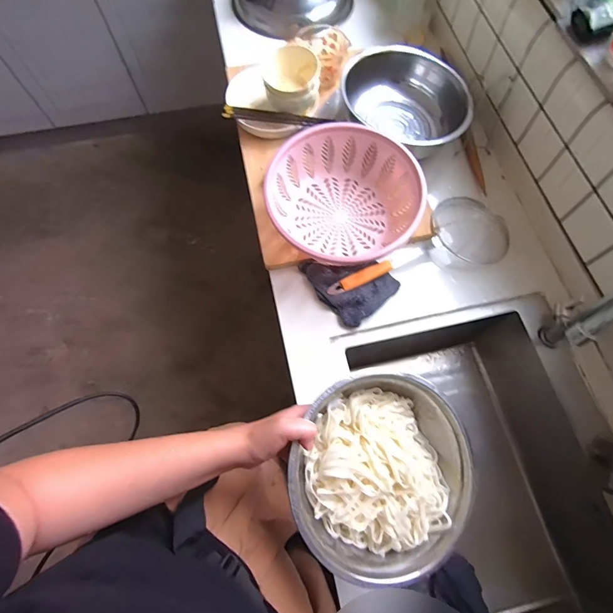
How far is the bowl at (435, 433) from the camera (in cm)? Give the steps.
Edges: (380, 373), (380, 586)
Real size ~ 24.6 cm
Apparent size = 586 - 373 = 213 px
Focal length ~ 360 px
Distance = focal length * real size / apparent size = 360 * 24.6 / 213 = 41.6 cm
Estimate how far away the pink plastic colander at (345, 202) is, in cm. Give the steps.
Edges: (264, 193), (426, 193)
Real size ~ 32.0 cm
Apparent size = 426 - 264 = 162 px
Distance = focal length * real size / apparent size = 360 * 32.0 / 162 = 71.1 cm
